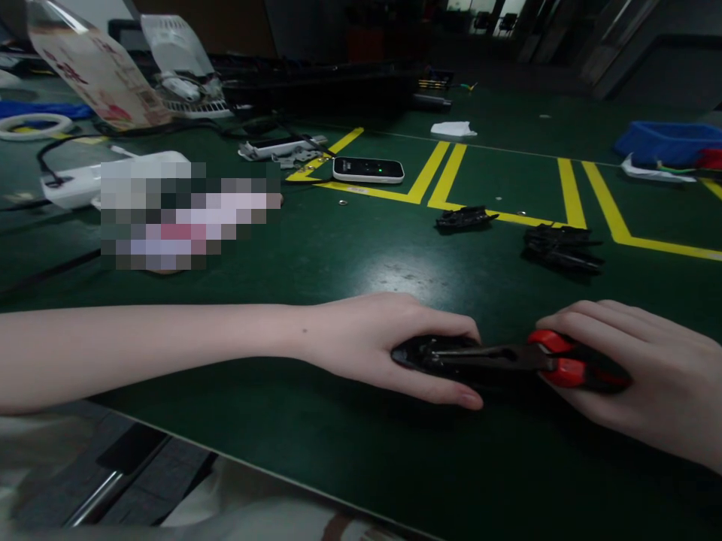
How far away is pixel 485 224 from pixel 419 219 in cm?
7.6

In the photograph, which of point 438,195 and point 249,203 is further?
point 438,195

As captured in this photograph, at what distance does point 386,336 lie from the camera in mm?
136

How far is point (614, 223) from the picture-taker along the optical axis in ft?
0.923

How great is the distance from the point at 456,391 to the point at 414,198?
11.34 inches

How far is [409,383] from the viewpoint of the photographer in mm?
128

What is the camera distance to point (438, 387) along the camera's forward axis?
12.5 centimetres

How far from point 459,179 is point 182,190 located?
40.9cm

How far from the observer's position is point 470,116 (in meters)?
0.545

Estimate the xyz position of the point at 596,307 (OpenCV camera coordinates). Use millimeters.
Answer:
(147, 30, 142)

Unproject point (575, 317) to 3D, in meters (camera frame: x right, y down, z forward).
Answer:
(0.124, 0.036, 0.133)

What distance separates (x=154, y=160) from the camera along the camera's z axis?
344 millimetres

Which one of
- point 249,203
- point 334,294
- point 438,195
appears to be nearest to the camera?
point 334,294

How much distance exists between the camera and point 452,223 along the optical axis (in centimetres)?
26.9

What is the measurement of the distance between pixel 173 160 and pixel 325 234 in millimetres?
288

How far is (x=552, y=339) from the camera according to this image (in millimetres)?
138

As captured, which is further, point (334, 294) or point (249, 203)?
point (249, 203)

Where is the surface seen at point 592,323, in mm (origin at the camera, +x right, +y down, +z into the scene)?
(129, 39, 128)

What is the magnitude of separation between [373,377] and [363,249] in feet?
0.525

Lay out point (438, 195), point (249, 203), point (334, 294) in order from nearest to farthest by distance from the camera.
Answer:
point (334, 294) < point (249, 203) < point (438, 195)

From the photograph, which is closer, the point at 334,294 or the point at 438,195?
the point at 334,294

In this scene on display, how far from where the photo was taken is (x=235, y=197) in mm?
290

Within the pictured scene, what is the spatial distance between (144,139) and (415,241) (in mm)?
536
